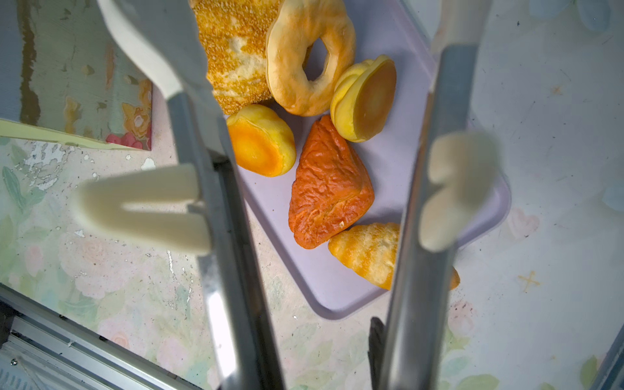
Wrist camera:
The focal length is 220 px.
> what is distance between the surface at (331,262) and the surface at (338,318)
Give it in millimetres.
67 millimeters.
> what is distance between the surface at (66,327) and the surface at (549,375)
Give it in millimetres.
669 millimeters.
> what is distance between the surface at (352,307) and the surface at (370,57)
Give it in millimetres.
291 millimeters.
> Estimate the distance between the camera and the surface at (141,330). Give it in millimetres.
317 millimeters.
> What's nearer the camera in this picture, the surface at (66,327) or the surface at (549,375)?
The surface at (549,375).
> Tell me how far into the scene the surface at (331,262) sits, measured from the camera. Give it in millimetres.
284 millimeters.
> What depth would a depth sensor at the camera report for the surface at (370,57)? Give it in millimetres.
265 millimeters.
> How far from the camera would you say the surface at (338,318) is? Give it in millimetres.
281 millimeters.
